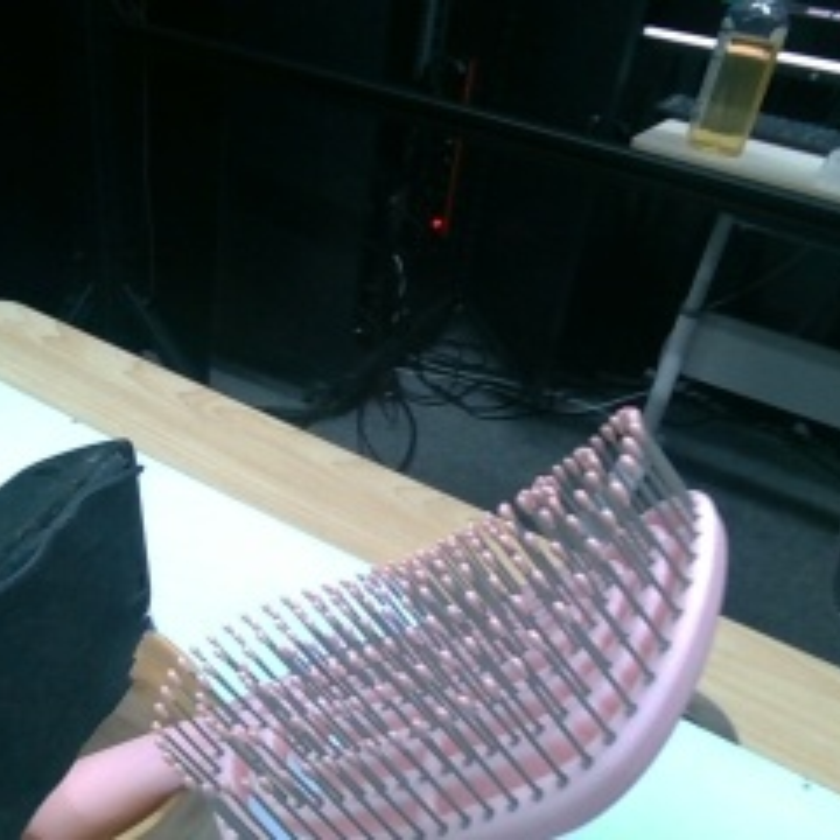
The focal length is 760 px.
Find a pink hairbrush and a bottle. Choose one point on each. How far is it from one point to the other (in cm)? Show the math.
Pink hairbrush: at (439, 701), depth ≈ 13.2 cm
Bottle: at (740, 43), depth ≈ 98.0 cm
Difference in the image plane ≈ 67.3 cm
Depth difference = 98.0 - 13.2 = 84.8 cm
Total distance = √(difference in the image plane² + depth difference²) = √(67.3² + 84.8²) = 108.3 cm
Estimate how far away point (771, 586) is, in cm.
146.0
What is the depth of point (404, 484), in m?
0.455
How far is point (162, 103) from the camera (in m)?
1.250
